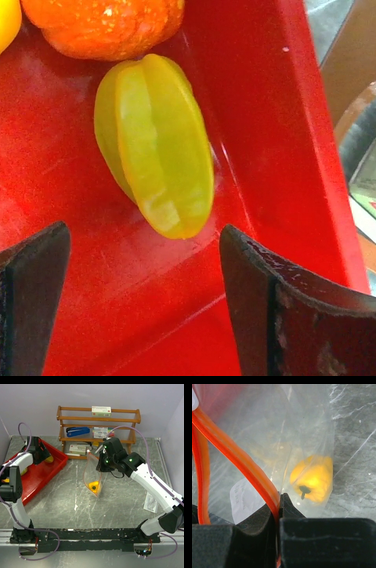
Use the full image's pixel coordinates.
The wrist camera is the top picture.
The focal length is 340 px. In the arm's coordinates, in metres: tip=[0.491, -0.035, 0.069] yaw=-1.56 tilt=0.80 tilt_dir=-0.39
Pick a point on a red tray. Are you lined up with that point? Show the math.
Red tray: at (264, 141)
Spot straight below the gripper: (112, 205)
Gap right in the picture ≈ 0.075 m
Gap up in the picture ≈ 0.038 m
Picture right, in the arm's axes = (cos(yaw), sin(yaw)) = (cos(-1.56), sin(-1.56)) = (0.011, -1.000)
Picture up, in the arm's axes = (-sin(yaw), cos(yaw)) = (1.000, 0.011)
Move = gap right × picture right + gap up × picture up = 0.075 × (0.011, -1.000) + 0.038 × (1.000, 0.011) = (0.039, -0.075) m
New position = tip + move = (0.491, -0.035) + (0.039, -0.075) = (0.530, -0.110) m
Distance to move = √(0.039² + (-0.075)²) = 0.085 m
Lined up (within 0.02 m)? 0.085 ≥ 0.02, so no
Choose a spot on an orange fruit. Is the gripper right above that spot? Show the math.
Orange fruit: at (103, 23)
Spot straight below the gripper: (112, 205)
Gap right in the picture ≈ -0.017 m
Gap up in the picture ≈ 0.082 m
Picture right, in the arm's axes = (cos(yaw), sin(yaw)) = (cos(-1.56), sin(-1.56)) = (0.011, -1.000)
Picture up, in the arm's axes = (-sin(yaw), cos(yaw)) = (1.000, 0.011)
Move = gap right × picture right + gap up × picture up = -0.017 × (0.011, -1.000) + 0.082 × (1.000, 0.011) = (0.082, 0.018) m
New position = tip + move = (0.491, -0.035) + (0.082, 0.018) = (0.573, -0.017) m
Distance to move = √(0.082² + 0.018²) = 0.084 m
Lined up (within 0.02 m)? 0.084 ≥ 0.02, so no
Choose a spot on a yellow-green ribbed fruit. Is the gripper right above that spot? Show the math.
Yellow-green ribbed fruit: at (158, 141)
Spot straight below the gripper: (112, 205)
Gap right in the picture ≈ 0.007 m
Gap up in the picture ≈ 0.038 m
Picture right, in the arm's axes = (cos(yaw), sin(yaw)) = (cos(-1.56), sin(-1.56)) = (0.011, -1.000)
Picture up, in the arm's axes = (-sin(yaw), cos(yaw)) = (1.000, 0.011)
Move = gap right × picture right + gap up × picture up = 0.007 × (0.011, -1.000) + 0.038 × (1.000, 0.011) = (0.038, -0.007) m
New position = tip + move = (0.491, -0.035) + (0.038, -0.007) = (0.529, -0.042) m
Distance to move = √(0.038² + (-0.007)²) = 0.039 m
Lined up (within 0.02 m)? 0.039 ≥ 0.02, so no
